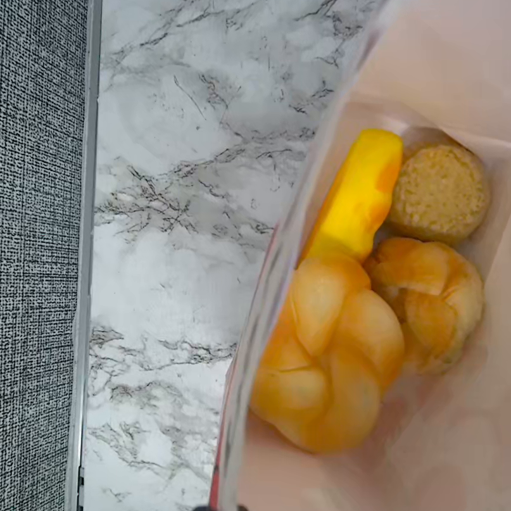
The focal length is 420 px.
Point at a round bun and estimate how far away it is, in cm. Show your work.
Location: (439, 195)
Opposite edges: (397, 180), (489, 203)
Span in the image = √((489 − 397)² + (203 − 180)²) = 95 px
Actual span ≈ 4.5 cm
Distance from the camera = focal length × actual span ÷ span in the image = 420 × 4.5 ÷ 95 = 19.9 cm
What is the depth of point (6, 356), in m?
0.413
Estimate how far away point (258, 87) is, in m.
0.341
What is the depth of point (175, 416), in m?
0.375
